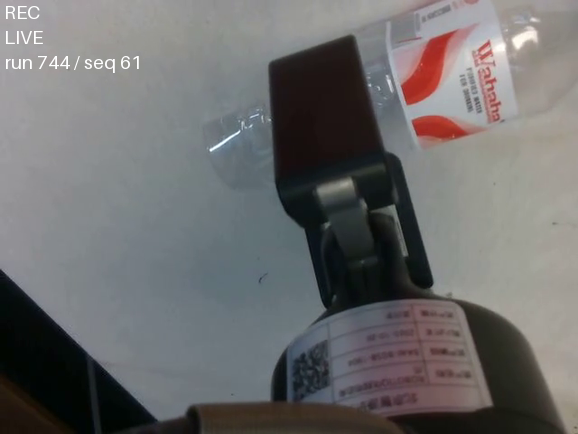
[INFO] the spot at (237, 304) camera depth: 19.3 in
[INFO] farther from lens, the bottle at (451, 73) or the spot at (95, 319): the spot at (95, 319)
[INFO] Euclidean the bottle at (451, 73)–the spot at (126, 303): 14.4 in
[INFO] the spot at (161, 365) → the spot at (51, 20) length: 14.6 in
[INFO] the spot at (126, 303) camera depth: 19.8 in
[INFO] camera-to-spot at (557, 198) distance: 14.6 in
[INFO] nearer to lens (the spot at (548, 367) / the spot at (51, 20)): the spot at (51, 20)
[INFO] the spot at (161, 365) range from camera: 22.7 in
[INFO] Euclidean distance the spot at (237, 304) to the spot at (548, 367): 11.6 in
